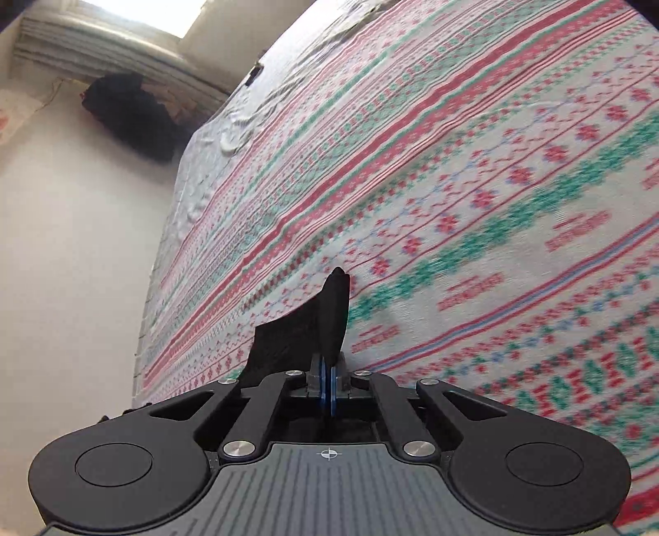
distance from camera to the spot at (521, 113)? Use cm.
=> 14.4cm
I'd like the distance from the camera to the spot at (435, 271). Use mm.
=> 167mm
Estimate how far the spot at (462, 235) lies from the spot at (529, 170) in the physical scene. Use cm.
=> 5.6cm
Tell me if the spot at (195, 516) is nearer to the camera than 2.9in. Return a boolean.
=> true
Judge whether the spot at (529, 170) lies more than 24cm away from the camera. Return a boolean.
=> false
